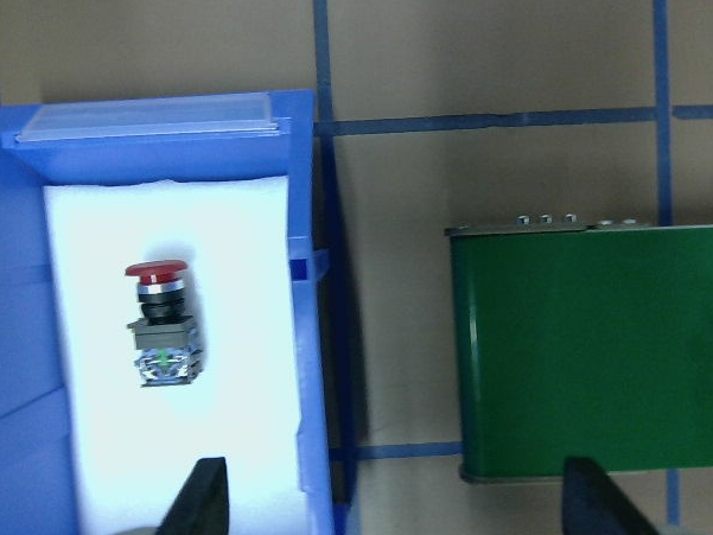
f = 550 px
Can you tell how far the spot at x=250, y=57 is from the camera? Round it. 39 centimetres
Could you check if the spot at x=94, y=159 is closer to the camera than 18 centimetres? nope
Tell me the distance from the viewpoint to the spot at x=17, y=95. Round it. 40 centimetres
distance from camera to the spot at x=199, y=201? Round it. 37 centimetres
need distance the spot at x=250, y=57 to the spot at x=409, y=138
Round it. 13 centimetres
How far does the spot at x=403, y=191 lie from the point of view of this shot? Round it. 40 centimetres
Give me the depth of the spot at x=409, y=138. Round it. 39 centimetres
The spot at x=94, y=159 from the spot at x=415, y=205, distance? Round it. 22 centimetres
